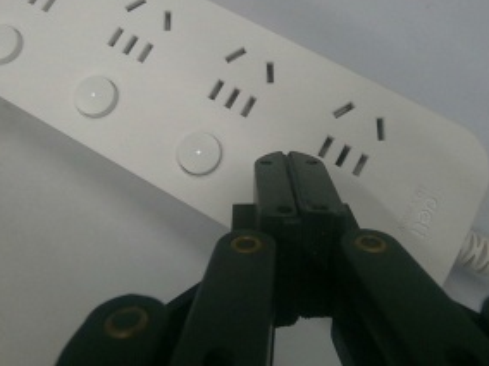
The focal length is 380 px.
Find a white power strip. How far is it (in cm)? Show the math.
Position in the image: (142, 74)
Endpoints: (165, 191), (249, 23)
Span in the image = sqrt((249 - 165)^2 + (191 - 23)^2) = 188 px
Actual span ≈ 6.5 cm
Distance = focal length * actual span / span in the image = 380 * 6.5 / 188 = 13.1 cm
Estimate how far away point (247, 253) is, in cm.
6.9
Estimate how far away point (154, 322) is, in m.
0.055
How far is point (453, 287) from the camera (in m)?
0.143
